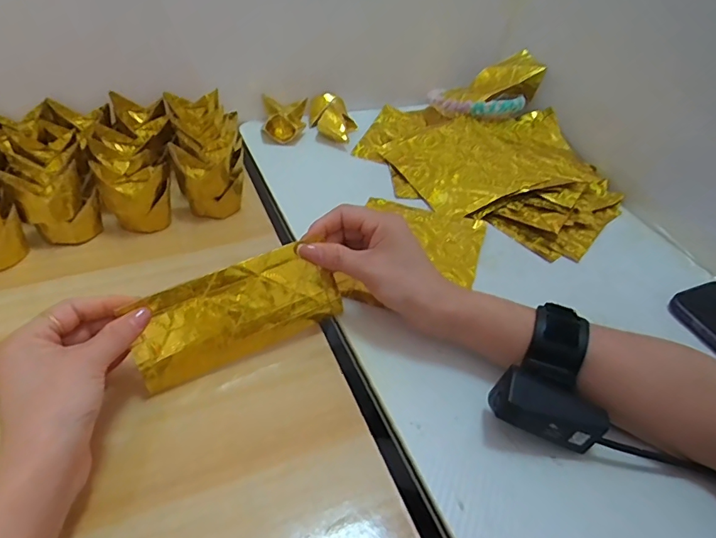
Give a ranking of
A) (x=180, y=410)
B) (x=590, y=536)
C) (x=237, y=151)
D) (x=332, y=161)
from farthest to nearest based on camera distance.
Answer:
(x=332, y=161), (x=237, y=151), (x=180, y=410), (x=590, y=536)

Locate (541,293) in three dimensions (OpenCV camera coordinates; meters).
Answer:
(0.169, 0.023, 0.446)

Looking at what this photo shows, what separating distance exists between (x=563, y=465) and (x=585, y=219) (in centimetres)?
28.9

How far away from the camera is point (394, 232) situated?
356 millimetres

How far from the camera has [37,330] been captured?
0.926 feet

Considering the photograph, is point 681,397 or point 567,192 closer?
point 681,397

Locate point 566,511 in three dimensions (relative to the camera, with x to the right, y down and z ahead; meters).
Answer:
(0.128, 0.149, 0.298)

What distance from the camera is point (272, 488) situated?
0.296 meters

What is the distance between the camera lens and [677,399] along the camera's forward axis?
0.998ft

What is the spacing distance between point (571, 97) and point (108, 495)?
0.565 m

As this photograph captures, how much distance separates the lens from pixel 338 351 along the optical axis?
1.290 ft

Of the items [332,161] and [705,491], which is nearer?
[705,491]

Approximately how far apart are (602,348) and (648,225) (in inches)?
10.88

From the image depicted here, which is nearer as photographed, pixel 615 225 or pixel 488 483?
pixel 488 483

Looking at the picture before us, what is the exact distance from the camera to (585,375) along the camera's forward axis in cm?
32.5

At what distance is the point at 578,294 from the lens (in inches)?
17.72

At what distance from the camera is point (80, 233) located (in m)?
0.433

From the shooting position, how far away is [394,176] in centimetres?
55.2

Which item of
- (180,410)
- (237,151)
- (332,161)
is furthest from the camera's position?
(332,161)

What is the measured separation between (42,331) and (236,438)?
0.133 m

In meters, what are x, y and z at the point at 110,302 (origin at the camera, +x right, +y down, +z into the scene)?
(-0.158, 0.021, 0.309)

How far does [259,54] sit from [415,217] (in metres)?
0.397

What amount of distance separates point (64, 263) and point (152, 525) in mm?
262
